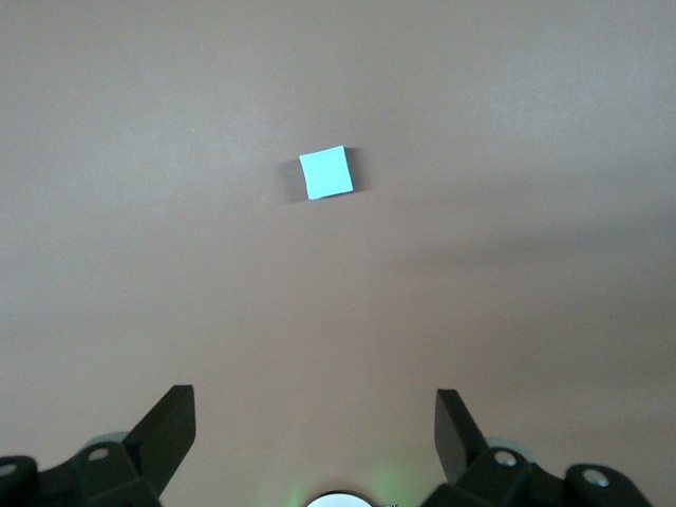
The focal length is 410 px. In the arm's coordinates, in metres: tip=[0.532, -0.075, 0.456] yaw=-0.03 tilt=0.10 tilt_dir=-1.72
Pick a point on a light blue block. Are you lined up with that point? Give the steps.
Light blue block: at (324, 168)
Spot straight below the gripper: (338, 243)
Offset right in the picture: about -0.014 m
Offset up in the picture: about 0.108 m
Picture right, in the arm's axes = (cos(yaw), sin(yaw)) = (cos(-0.03), sin(-0.03)) = (1.000, -0.030)
Picture up, in the arm's axes = (-sin(yaw), cos(yaw)) = (0.030, 1.000)
Move = offset right * picture right + offset up * picture up = -0.014 * (1.000, -0.030) + 0.108 * (0.030, 1.000) = (-0.011, 0.108) m
Goal = tip + move = (0.532, -0.075) + (-0.011, 0.108) = (0.521, 0.033) m
Length of the move = sqrt((-0.011)^2 + 0.108^2) = 0.109 m
Lined up (within 0.02 m)? 0.109 >= 0.02, so no
